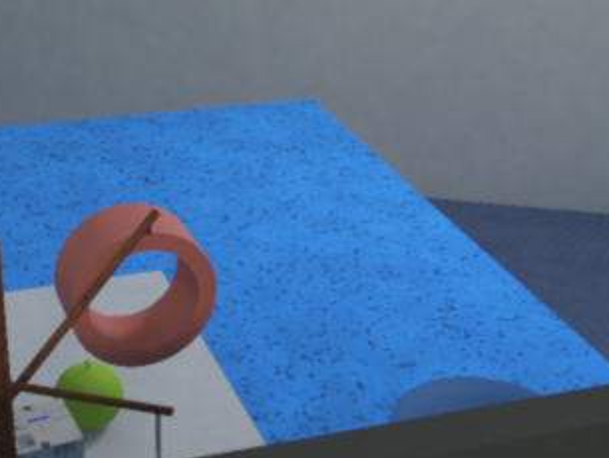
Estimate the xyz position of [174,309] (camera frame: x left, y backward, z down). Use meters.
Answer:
(0.092, -0.752, 0.057)

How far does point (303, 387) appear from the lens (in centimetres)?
119.0

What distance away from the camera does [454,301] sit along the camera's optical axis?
1.381 metres

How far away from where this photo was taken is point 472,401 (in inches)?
46.15

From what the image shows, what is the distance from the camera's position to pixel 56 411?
991 mm

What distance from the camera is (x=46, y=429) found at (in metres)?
0.966

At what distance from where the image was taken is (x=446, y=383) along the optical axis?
1.182 meters

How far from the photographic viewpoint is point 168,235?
0.695 m

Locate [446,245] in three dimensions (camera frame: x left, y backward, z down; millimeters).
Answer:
(-197, -1519, 24)

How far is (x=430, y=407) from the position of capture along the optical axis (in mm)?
1155

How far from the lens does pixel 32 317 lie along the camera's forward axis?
1.283m

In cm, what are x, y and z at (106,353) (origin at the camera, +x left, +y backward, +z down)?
(13.3, -71.5, 8.4)
